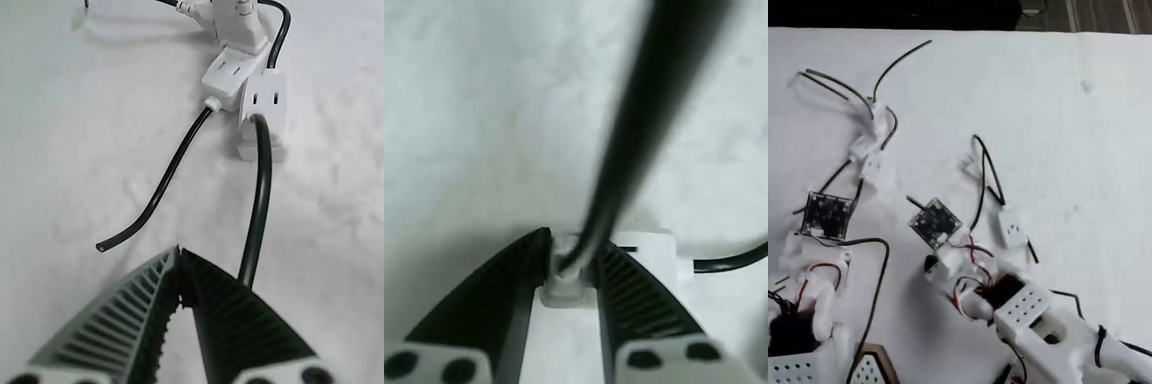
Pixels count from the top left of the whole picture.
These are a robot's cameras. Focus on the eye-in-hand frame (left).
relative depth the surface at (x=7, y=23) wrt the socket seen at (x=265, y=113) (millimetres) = 130
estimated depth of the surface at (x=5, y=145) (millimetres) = 255
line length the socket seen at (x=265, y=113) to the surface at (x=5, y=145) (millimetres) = 181
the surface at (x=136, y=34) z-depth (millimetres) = 268
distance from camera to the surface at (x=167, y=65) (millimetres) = 246
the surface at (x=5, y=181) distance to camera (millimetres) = 241
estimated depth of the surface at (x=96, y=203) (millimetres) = 215
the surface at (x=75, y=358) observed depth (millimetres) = 82
